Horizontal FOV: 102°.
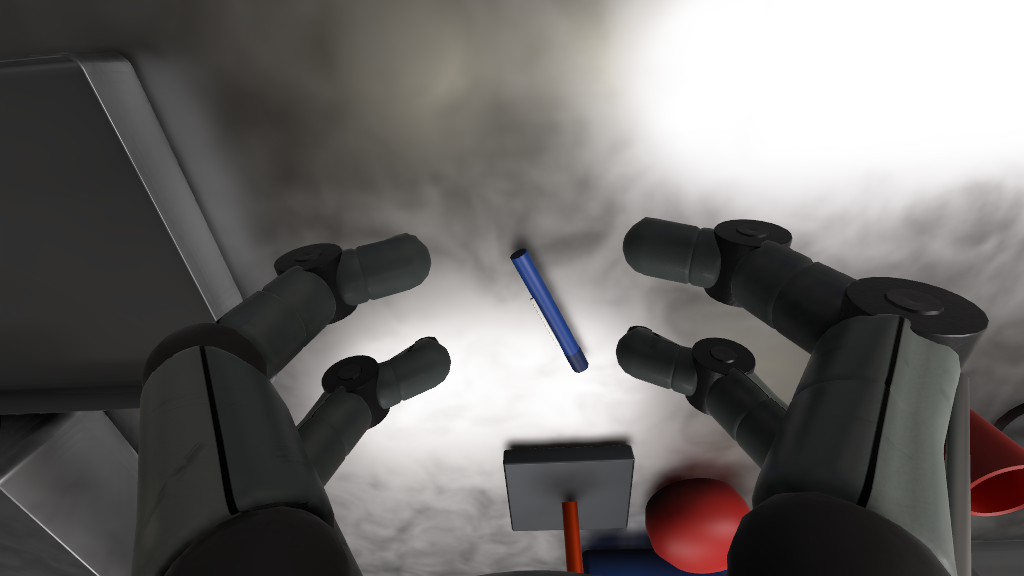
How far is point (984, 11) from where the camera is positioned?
232 mm

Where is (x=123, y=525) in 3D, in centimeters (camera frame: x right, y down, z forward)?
(-39.1, 23.9, 41.7)

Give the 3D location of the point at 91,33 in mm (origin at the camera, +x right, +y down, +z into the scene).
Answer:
(-250, -151, 246)

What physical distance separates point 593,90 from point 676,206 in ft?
0.33

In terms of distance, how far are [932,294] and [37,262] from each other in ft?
1.66

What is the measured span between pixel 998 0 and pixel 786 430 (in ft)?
1.12

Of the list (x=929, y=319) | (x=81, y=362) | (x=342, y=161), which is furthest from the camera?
(x=81, y=362)

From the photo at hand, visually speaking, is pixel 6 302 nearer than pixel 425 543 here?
Yes

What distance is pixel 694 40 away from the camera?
0.24 metres

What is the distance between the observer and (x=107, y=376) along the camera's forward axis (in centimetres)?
38.0

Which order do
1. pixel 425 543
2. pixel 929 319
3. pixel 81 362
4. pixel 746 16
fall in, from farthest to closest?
pixel 425 543, pixel 81 362, pixel 746 16, pixel 929 319

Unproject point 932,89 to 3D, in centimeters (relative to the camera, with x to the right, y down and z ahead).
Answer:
(25.6, -12.1, 25.2)

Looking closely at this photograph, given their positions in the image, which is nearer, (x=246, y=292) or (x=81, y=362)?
(x=246, y=292)

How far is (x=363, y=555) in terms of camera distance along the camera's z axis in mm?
534

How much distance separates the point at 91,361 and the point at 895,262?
2.211 ft

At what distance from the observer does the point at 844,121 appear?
26.2 centimetres

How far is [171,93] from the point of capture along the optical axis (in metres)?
0.26

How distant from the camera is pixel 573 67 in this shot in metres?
0.25

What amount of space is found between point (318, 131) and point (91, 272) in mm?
229

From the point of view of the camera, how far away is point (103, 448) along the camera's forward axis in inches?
15.83

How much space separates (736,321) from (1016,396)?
285 millimetres

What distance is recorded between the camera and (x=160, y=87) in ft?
0.85

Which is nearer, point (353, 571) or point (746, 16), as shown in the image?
point (353, 571)
